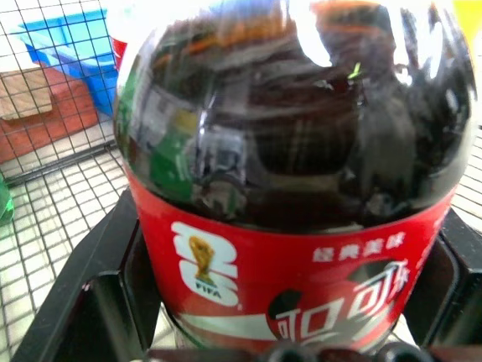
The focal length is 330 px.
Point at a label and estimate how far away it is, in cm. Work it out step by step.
Position in the image: (240, 288)
Edges: (151, 259), (416, 277)
Size in pixels = √((416 - 151)² + (277 - 259)²) = 266 px
Physical size ≈ 4.9 cm
Distance = focal length · physical size / size in pixels = 330 · 4.9 / 266 = 6.1 cm
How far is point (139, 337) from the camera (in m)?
0.07
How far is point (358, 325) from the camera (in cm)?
6.2
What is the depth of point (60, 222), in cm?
21.5
